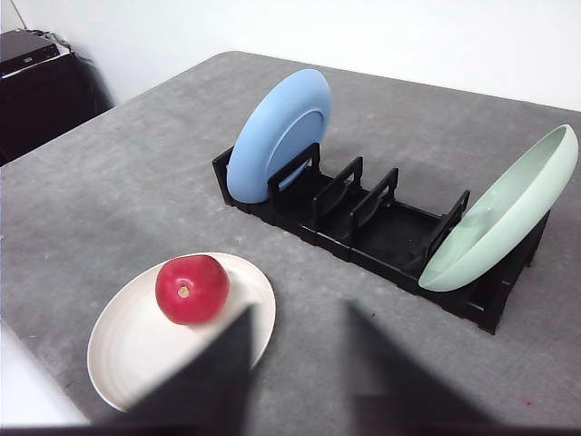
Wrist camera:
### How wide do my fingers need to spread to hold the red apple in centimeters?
7.5 cm.

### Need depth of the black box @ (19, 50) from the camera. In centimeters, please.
156.5 cm.

